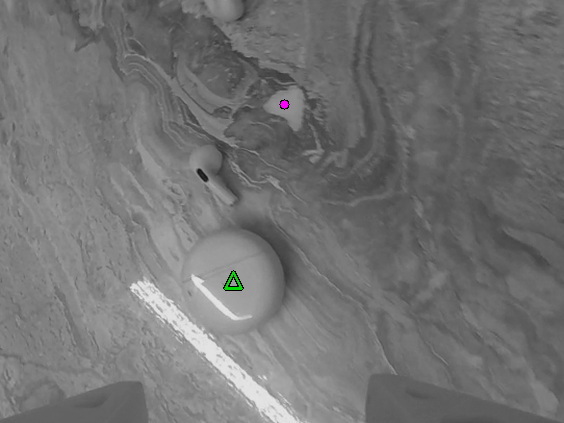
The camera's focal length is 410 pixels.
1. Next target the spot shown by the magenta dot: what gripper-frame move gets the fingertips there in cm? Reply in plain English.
Go 1 centimeter to the right, 5 centimeters up and 14 centimeters forward.
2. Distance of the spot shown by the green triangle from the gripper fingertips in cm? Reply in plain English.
Around 9 centimeters, I'd say.
